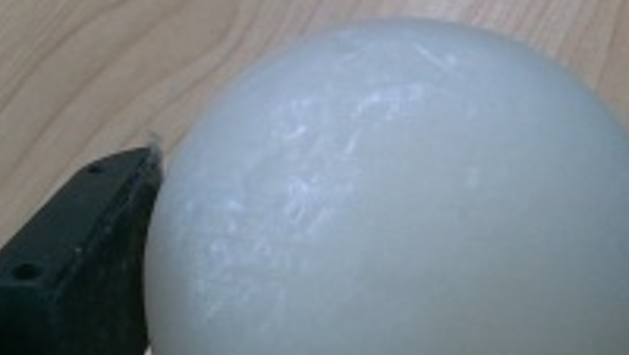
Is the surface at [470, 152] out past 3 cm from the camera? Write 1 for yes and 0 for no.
1
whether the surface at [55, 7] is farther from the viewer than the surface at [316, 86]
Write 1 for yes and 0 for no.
1
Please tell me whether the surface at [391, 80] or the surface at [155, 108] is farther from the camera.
surface at [155, 108]
